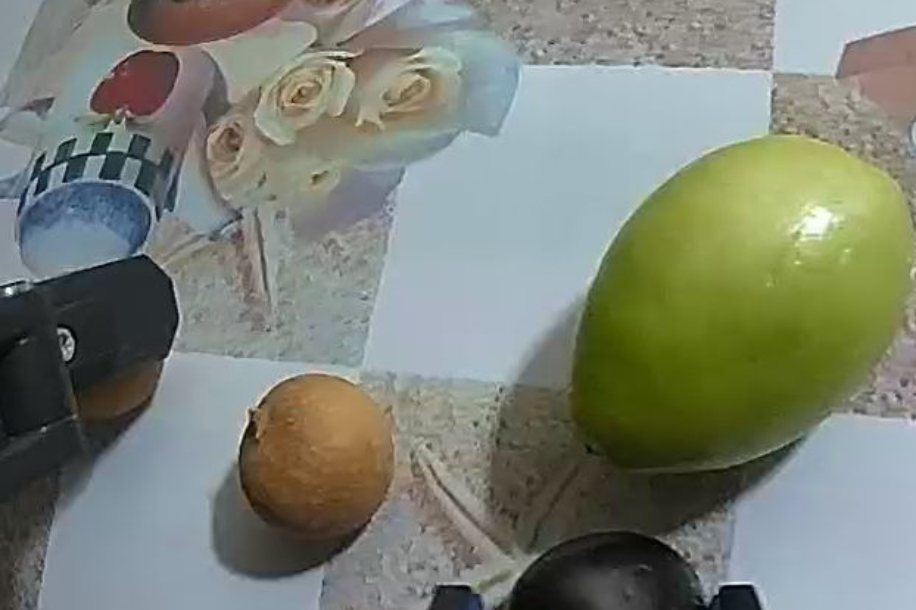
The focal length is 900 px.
need width of the green fruit at pixel (748,295)
around 0.037 metres
